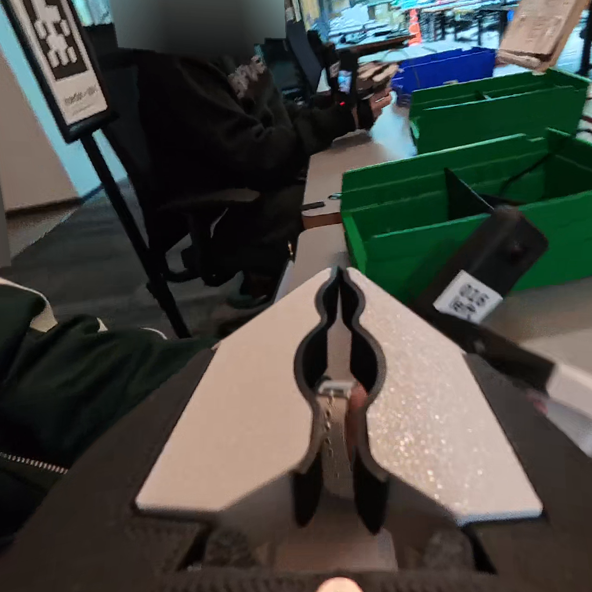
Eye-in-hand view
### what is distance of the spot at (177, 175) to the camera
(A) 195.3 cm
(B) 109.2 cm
B

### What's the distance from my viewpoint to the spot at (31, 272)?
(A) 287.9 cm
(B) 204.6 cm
A

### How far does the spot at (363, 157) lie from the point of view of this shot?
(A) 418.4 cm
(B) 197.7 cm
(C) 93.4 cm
C

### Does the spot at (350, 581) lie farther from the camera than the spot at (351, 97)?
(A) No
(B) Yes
A

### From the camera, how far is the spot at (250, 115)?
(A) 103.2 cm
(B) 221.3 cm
A

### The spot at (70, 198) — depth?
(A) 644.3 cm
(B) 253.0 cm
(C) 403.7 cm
C

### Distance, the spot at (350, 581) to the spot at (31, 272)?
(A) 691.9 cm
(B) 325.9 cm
B

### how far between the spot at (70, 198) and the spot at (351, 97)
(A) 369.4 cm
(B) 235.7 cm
A

